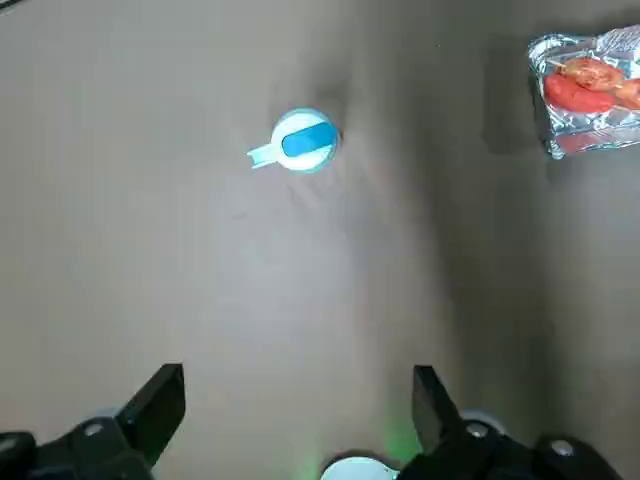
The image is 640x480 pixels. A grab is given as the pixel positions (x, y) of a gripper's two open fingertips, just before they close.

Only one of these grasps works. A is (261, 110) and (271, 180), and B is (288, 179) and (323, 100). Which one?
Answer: B

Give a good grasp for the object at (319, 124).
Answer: [[296, 98], [313, 178]]

